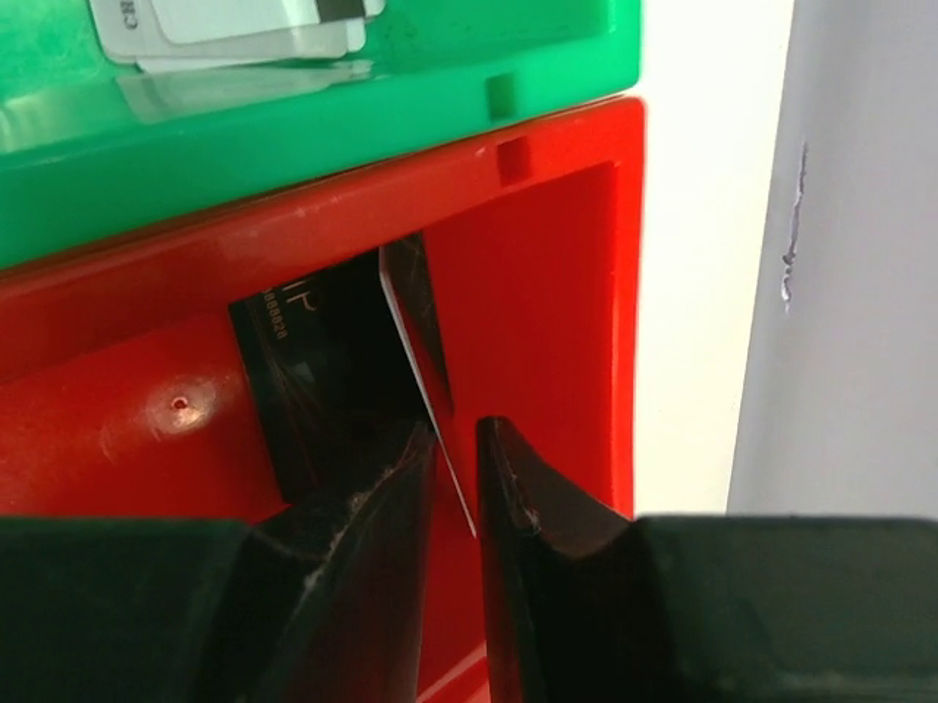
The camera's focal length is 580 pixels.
Operator: Tell me the name of whichever is closer to the gripper's fingertips, the silvery-grey credit card at (235, 31) or the red bin at (556, 249).
Robot: the red bin
Operator: is the black credit card at (317, 382) left or right of the red bin at (556, 249) in this picture?
Robot: left
Operator: Say whether the black credit card at (317, 382) appears up or down from the silvery-grey credit card at (235, 31) in the image.
Robot: down
